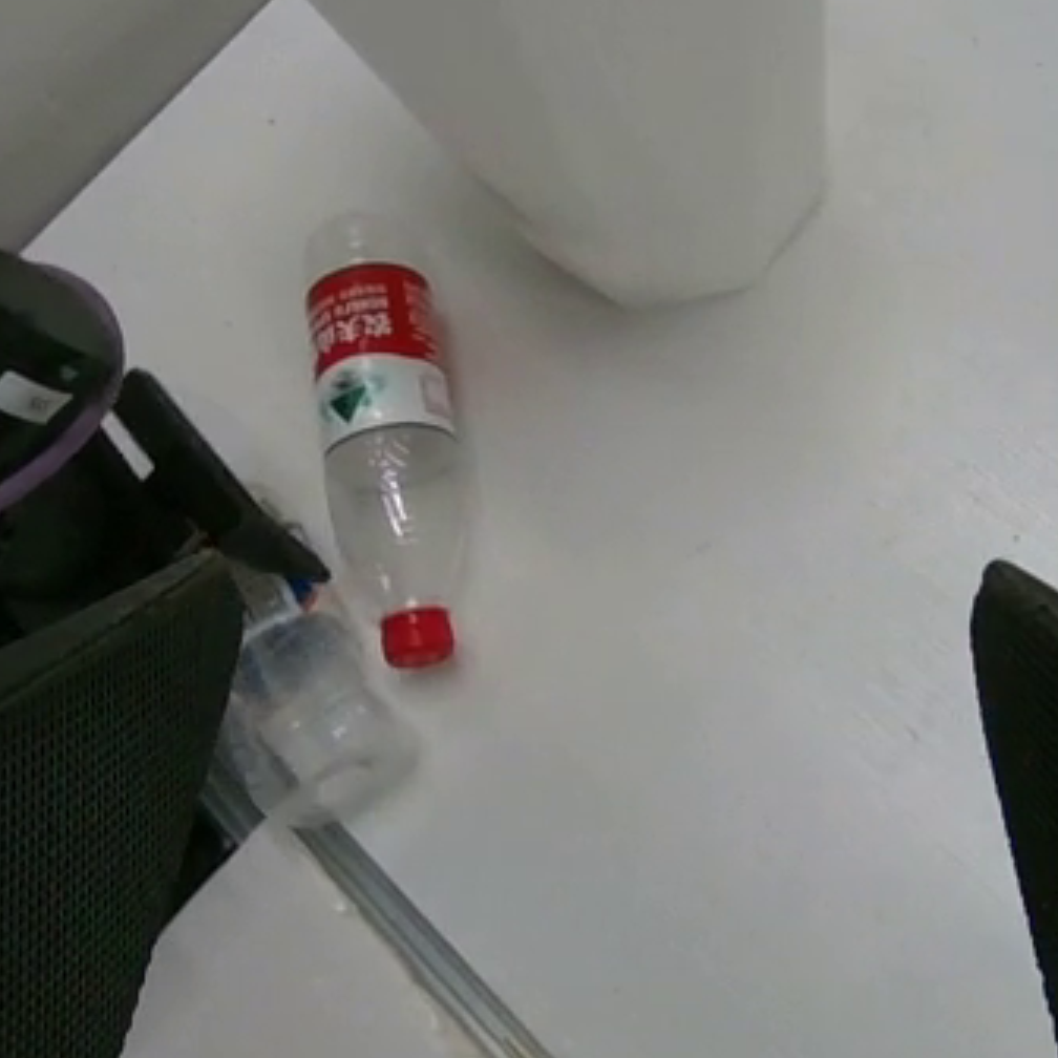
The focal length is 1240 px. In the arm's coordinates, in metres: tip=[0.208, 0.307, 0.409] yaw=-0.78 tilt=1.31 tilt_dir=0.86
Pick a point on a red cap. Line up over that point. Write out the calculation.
Red cap: pixel (417, 634)
Spot straight below the gripper: (876, 865)
Error right in the image: about -0.190 m
Error up in the image: about 0.095 m
Image right, in the arm's axes = (cos(yaw), sin(yaw)) = (cos(-0.78), sin(-0.78)) = (0.711, -0.703)
Image up, in the arm's axes = (-sin(yaw), cos(yaw)) = (0.703, 0.711)
Move = error right * image right + error up * image up = -0.190 * (0.711, -0.703) + 0.095 * (0.703, 0.711) = (-0.068, 0.201) m
Target = tip + move = (0.208, 0.307) + (-0.068, 0.201) = (0.140, 0.508) m
Distance to move = sqrt((-0.068)^2 + 0.201^2) = 0.212 m
Lined up already (within 0.02 m)? 0.212 >= 0.02, so no
